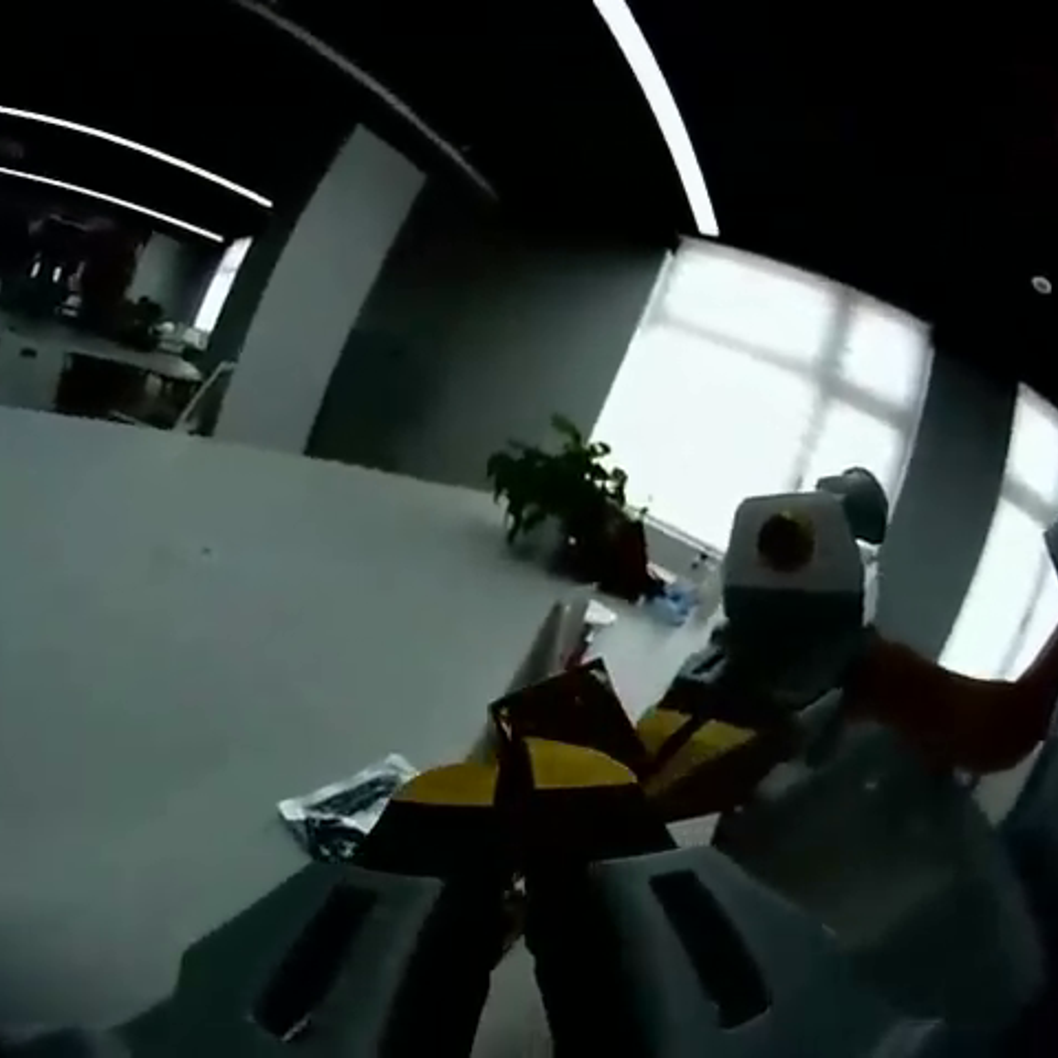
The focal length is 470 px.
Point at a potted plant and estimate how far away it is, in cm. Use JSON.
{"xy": [563, 494], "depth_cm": 110.1}
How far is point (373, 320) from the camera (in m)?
3.495
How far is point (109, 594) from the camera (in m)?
0.317
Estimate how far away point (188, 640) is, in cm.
33.1
